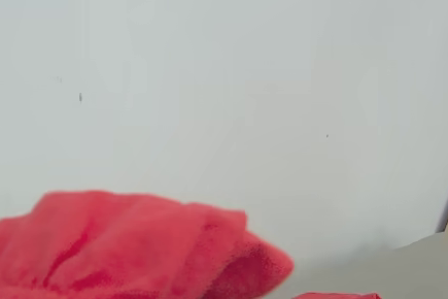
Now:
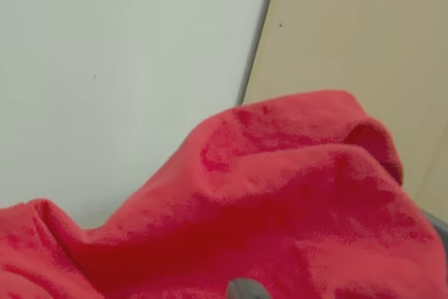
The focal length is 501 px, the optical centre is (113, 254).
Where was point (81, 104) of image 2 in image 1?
[315, 148]
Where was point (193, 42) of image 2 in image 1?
[433, 82]
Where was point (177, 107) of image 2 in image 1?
[408, 150]
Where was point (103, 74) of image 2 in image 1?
[340, 118]
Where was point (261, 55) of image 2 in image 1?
out of view
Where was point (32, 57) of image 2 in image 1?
[277, 104]
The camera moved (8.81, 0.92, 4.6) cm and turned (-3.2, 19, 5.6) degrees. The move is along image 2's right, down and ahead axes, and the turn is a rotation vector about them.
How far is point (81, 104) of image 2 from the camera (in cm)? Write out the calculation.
In image 1: (315, 148)
Lens distortion: small
Without the rotation = (315, 148) rotated by (3.2, -19, -5.6) degrees = (129, 116)
Shift in x = 129 - 81 = 48 px
Pixels from centre = 129 - 113 = 16 px
Depth = (focal length * move right - pixels from centre * move ahead) / shift = (501 * 8.81 - 16 * 4.6) / 48 = (4413.81 - 73.6) / 48 = 4340.21 / 48 = 90.4 cm
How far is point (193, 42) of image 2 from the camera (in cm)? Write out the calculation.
In image 1: (433, 82)
Lens distortion: too large to triangulate
Estimated depth ≈ 118.6 cm
